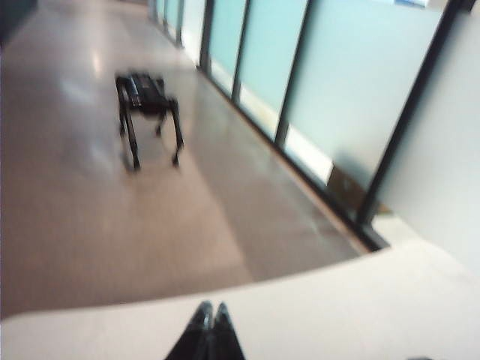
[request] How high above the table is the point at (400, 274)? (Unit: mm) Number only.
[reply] 0
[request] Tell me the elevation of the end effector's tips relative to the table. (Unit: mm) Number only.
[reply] 273
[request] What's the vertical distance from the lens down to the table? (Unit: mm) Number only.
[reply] 352
